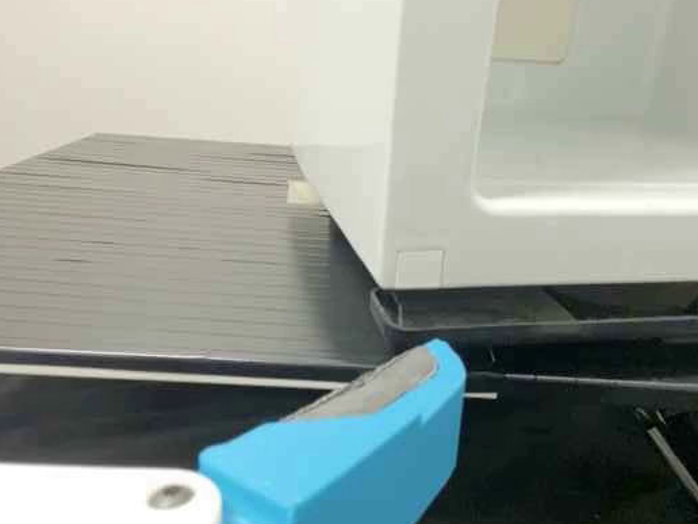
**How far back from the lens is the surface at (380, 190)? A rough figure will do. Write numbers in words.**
Two hundred forty millimetres.

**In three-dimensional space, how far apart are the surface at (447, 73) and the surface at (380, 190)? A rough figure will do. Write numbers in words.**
Forty-nine millimetres.

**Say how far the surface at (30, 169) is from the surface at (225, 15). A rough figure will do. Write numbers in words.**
Two hundred ninety-one millimetres.

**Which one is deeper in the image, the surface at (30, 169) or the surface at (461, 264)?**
The surface at (30, 169).

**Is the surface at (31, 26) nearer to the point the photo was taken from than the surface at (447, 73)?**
No.

